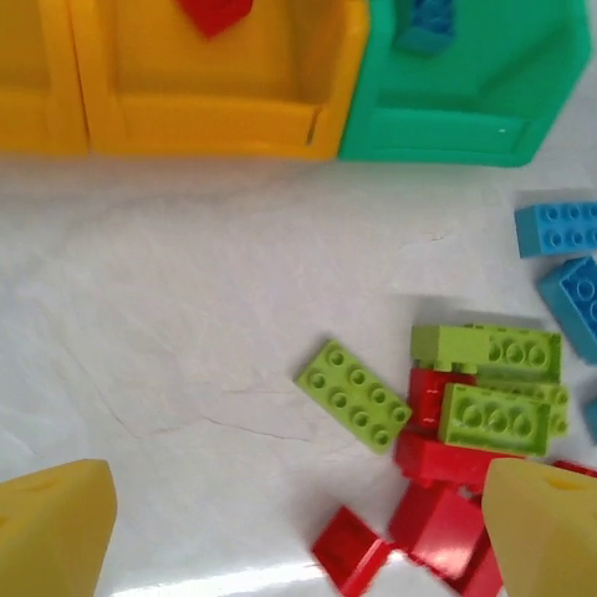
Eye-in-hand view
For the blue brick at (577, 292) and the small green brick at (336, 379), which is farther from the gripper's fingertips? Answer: the blue brick
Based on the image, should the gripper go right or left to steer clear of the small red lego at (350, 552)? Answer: left
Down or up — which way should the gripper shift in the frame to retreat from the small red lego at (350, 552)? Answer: up
